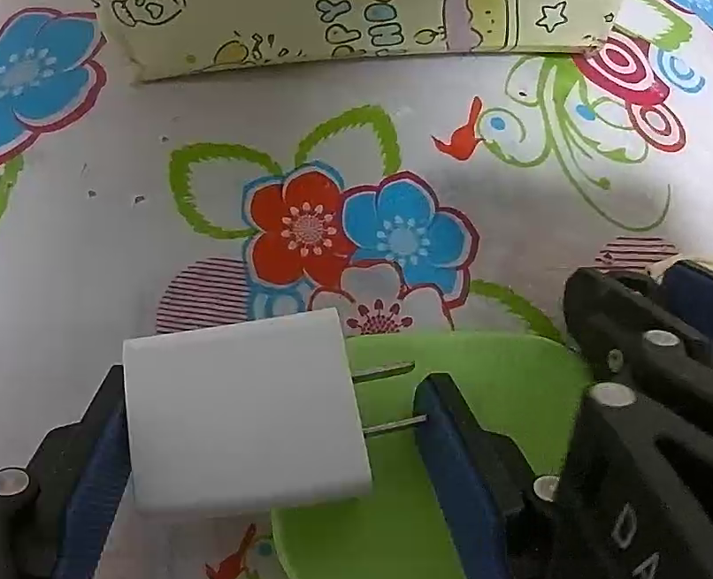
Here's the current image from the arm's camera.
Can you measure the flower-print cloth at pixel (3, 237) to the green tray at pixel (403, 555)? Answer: roughly 15.1 centimetres
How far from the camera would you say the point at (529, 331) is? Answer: It's roughly 15.1 centimetres from the lens.
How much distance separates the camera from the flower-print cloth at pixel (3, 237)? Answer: Roughly 14.8 centimetres from the viewpoint.
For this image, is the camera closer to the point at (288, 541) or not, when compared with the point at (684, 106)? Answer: Yes
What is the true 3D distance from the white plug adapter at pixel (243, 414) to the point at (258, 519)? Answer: approx 4.1 centimetres
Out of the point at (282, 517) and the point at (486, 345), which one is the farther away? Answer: The point at (486, 345) is the farther one.
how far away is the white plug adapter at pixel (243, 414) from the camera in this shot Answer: It's about 10.0 centimetres away.
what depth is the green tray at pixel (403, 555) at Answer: Roughly 11.5 centimetres.
